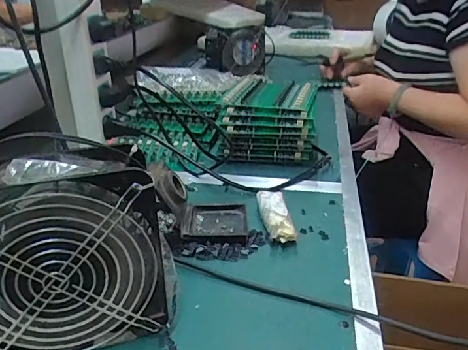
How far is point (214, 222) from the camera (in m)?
0.483
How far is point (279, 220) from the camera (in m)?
0.488
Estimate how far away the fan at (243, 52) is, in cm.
114.8
